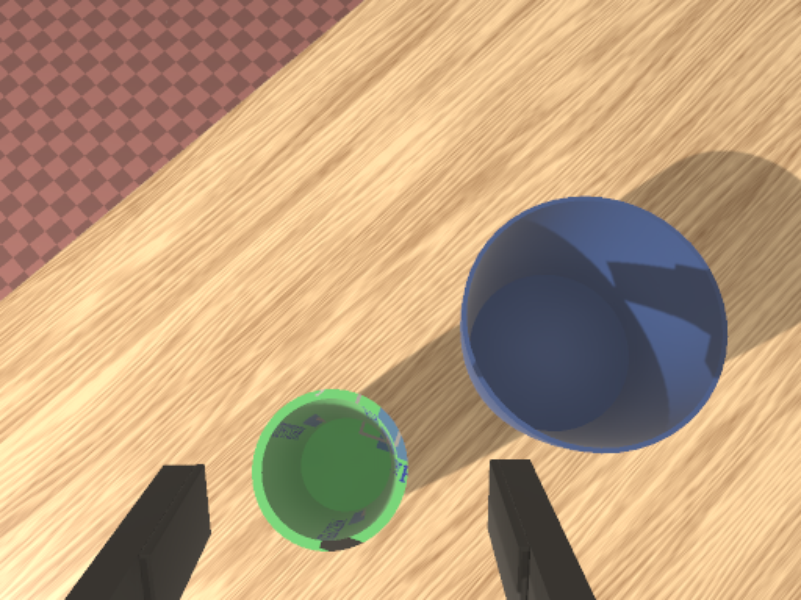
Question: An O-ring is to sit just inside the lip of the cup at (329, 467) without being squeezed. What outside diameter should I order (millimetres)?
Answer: about 50 mm

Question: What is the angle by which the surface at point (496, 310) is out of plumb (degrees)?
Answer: about 90 deg

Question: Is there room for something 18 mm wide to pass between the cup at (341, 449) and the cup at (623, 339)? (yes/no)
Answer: yes

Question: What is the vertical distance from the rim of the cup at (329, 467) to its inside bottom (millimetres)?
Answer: about 51 mm

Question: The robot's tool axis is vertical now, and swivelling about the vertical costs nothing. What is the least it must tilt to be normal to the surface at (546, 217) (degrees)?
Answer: about 87 deg

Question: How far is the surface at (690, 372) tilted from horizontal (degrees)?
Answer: about 86 deg

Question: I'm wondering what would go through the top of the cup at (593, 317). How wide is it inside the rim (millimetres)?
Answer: about 89 mm

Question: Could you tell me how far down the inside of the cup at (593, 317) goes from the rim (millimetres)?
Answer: about 71 mm

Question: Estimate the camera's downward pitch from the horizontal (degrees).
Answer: about 76 deg

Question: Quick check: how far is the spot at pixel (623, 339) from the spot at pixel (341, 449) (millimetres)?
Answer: about 141 mm

